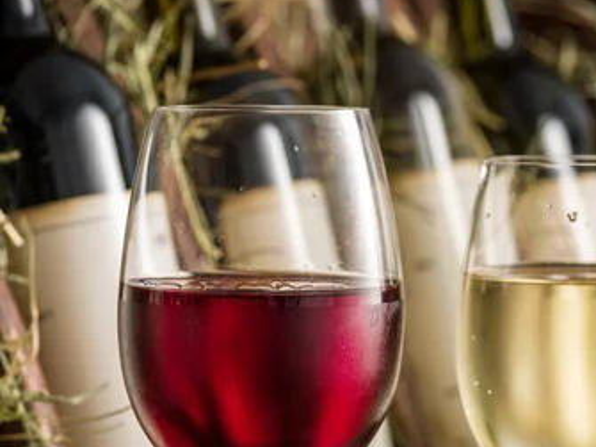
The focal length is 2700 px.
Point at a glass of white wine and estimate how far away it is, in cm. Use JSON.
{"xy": [582, 349], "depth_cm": 88.0}
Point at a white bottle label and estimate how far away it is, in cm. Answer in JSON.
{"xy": [98, 374], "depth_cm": 95.1}
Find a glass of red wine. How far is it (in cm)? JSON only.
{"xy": [258, 325], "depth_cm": 79.6}
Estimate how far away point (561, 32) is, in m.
1.244
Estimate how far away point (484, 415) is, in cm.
89.8
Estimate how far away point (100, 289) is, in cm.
94.2
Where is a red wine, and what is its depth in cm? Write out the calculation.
Pixel: (262, 378)
Edges: (127, 378), (394, 378)
Apparent span = 394 - 127 = 267 px
Physical span ≈ 8.0 cm
Depth = focal length × physical span / apparent span = 2700 × 8.0 / 267 = 80.9 cm
